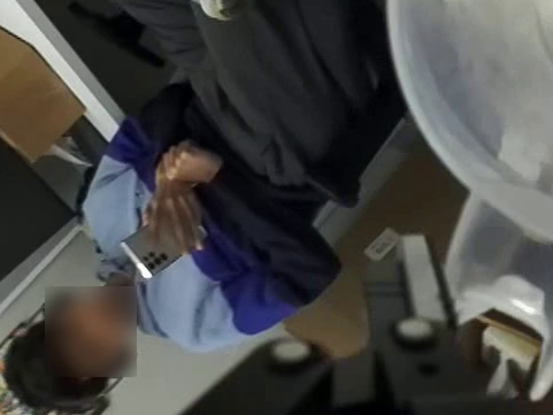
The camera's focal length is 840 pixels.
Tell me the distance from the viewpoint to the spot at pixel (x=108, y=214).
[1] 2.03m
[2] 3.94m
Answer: [1] 2.03m
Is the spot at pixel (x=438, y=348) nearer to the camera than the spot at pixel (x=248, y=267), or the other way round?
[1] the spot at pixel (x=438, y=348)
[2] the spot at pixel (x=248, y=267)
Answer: [1] the spot at pixel (x=438, y=348)
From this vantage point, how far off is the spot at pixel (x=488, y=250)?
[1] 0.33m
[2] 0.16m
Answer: [2] 0.16m
